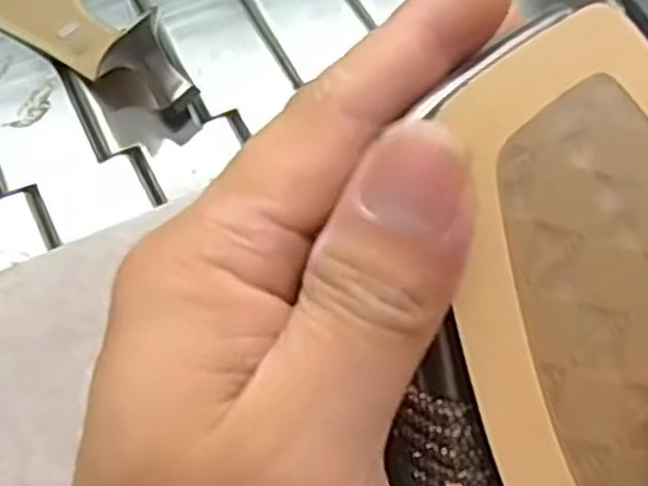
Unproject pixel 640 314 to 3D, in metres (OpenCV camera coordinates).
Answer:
(0.059, 0.014, 0.173)

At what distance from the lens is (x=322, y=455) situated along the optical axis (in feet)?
0.438

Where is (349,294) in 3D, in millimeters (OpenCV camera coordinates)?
(3, 8, 140)

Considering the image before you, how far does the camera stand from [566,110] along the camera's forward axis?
0.565ft

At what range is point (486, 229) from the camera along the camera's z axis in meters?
0.159

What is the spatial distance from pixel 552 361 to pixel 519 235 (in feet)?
0.079

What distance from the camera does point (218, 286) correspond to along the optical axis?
0.475ft

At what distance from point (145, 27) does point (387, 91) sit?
344mm

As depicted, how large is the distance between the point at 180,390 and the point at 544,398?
6.8 cm

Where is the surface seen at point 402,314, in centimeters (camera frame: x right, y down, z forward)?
(1.2, 1.2, 14.1)

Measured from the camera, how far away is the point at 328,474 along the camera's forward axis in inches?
5.24

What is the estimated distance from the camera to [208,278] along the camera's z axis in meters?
0.145

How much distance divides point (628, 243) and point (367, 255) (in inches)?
2.34

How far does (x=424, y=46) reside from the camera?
0.162 meters

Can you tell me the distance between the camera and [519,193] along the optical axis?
0.537 feet

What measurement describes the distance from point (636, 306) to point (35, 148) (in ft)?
1.259

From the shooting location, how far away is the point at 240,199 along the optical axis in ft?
0.494

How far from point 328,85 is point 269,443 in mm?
67
